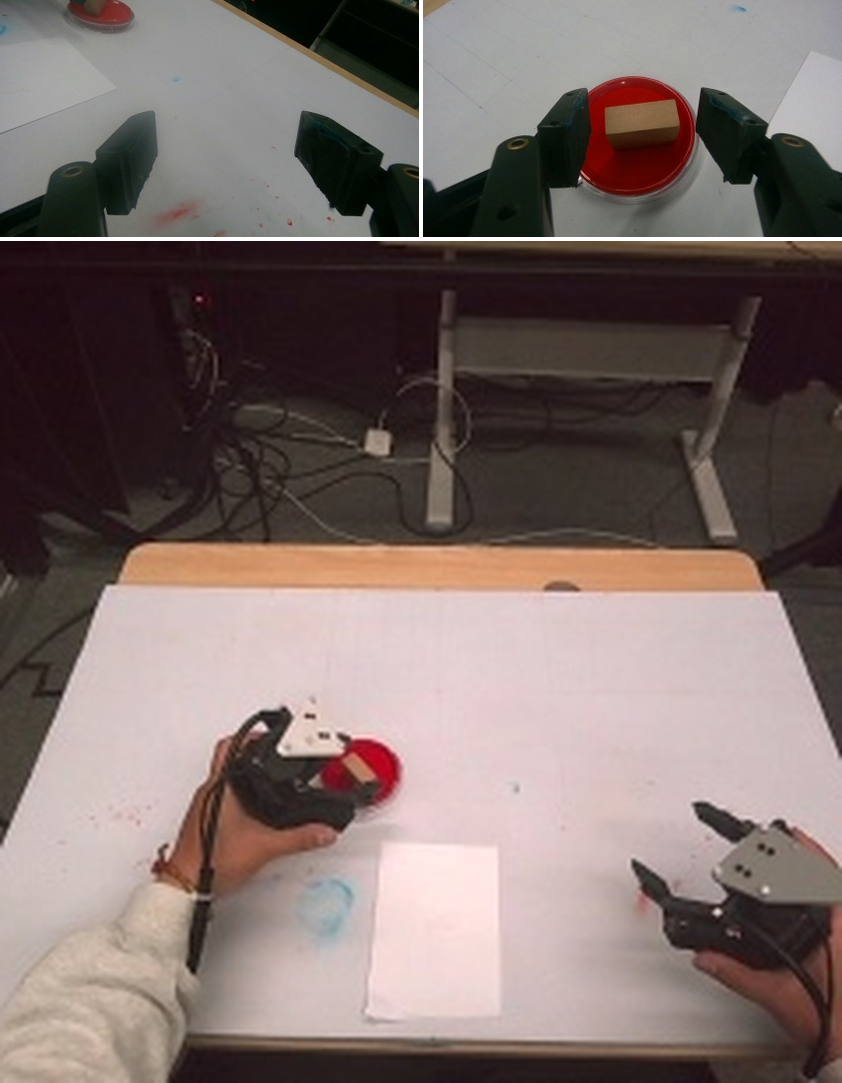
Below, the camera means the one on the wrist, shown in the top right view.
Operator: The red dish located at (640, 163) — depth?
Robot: I'd say 11.7 cm.
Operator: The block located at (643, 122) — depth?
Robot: I'd say 10.2 cm.
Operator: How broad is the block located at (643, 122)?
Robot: Looks like 3.6 cm.
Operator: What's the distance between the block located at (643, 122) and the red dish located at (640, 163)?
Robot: roughly 2.7 cm
